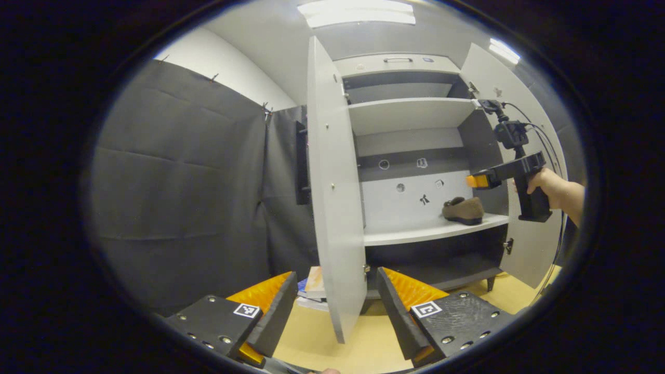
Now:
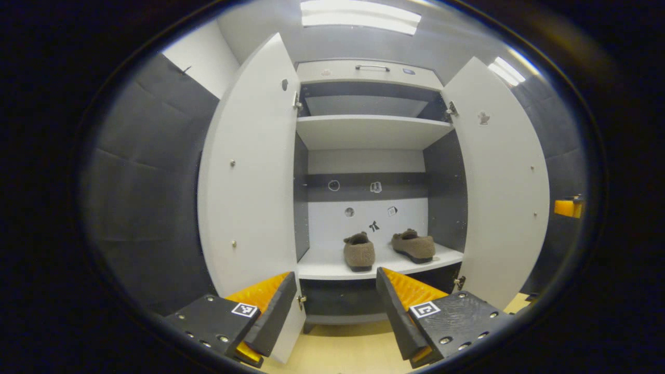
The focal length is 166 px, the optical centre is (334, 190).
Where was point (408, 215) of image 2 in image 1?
[454, 186]
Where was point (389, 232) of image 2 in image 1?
[439, 204]
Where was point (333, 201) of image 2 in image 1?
[385, 178]
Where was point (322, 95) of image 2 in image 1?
[360, 86]
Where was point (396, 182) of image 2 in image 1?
[439, 157]
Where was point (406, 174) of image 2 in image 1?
[446, 150]
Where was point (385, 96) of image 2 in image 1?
[414, 82]
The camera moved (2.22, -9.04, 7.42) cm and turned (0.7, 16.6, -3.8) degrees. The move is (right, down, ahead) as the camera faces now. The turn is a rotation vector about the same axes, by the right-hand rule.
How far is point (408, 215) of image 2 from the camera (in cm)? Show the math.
In image 1: (454, 186)
Lens distortion: too large to triangulate
Depth by eye ≈ 61.6 cm
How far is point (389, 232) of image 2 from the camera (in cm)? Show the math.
In image 1: (439, 204)
Lens distortion: too large to triangulate
Depth by eye ≈ 61.5 cm
